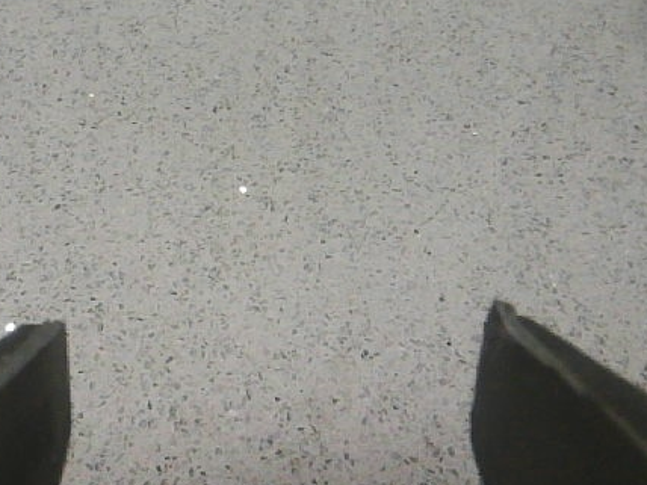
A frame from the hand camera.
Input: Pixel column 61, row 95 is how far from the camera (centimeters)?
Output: 36.3 centimeters
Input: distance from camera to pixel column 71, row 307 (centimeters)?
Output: 30.4 centimeters
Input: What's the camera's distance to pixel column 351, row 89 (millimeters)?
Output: 371 millimeters
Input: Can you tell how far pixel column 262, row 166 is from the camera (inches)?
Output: 13.6 inches
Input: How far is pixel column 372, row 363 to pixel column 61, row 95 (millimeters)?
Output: 205 millimeters
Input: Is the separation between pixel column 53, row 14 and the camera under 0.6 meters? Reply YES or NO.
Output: YES
